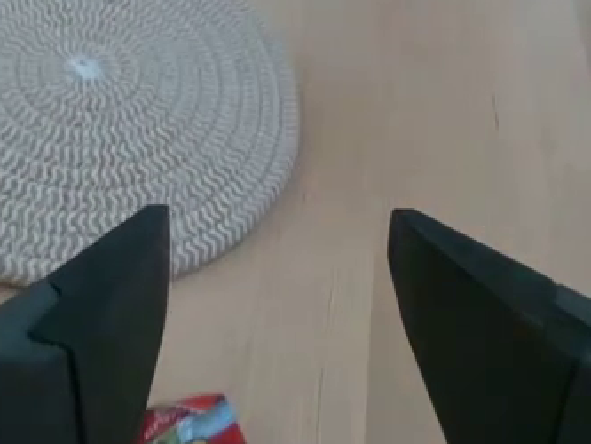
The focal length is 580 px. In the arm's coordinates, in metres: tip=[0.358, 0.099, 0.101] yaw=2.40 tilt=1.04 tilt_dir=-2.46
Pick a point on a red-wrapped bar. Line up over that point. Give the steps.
Red-wrapped bar: at (189, 434)
Where the gripper would land: (181, 397)
Gap right in the image: about -0.001 m
Gap up in the image: about -0.014 m
Image right, in the arm's axes = (cos(yaw), sin(yaw)) = (cos(2.40), sin(2.40)) = (-0.737, 0.675)
Image up, in the arm's axes = (-sin(yaw), cos(yaw)) = (-0.675, -0.737)
Move = gap right * image right + gap up * image up = -0.001 * (-0.737, 0.675) + (-0.014) * (-0.675, -0.737) = (0.010, 0.010) m
Target = tip + move = (0.358, 0.099) + (0.010, 0.010) = (0.368, 0.109) m
Distance to move = sqrt(0.010^2 + 0.010^2) = 0.014 m
Lined up before the move (within 0.02 m)? 0.014 < 0.02, so yes
